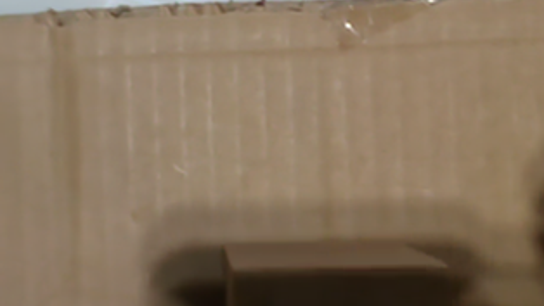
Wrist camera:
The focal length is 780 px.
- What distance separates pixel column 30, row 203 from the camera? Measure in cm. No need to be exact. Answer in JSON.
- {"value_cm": 23}
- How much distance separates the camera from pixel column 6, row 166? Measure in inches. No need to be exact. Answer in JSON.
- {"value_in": 9}
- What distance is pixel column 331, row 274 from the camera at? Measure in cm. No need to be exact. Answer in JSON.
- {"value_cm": 16}
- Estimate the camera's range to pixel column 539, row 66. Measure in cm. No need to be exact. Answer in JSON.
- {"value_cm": 24}
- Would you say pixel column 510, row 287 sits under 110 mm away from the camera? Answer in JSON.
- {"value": false}
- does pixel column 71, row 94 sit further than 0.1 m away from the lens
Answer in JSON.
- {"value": true}
